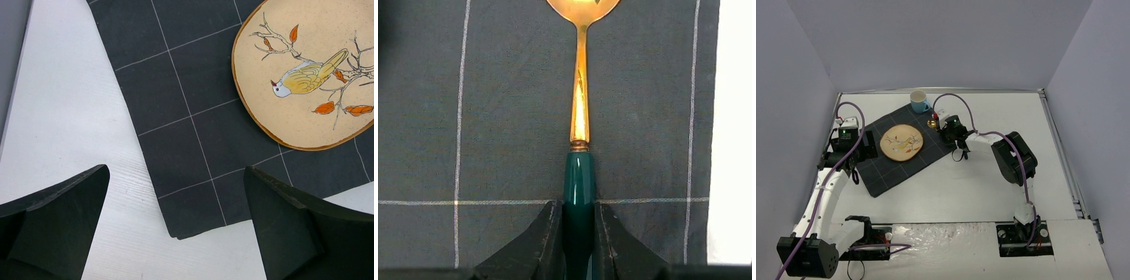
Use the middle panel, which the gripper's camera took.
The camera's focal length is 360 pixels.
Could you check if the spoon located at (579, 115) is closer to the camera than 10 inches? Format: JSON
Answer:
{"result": true}
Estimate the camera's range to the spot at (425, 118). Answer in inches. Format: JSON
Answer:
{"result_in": 5.9}
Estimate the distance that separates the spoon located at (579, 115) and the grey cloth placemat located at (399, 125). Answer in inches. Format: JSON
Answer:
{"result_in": 2.9}
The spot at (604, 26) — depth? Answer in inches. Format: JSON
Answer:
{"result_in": 6.1}
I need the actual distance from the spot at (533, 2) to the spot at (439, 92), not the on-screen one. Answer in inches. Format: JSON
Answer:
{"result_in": 2.1}
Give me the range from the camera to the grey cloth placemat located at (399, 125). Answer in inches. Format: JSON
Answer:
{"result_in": 5.8}
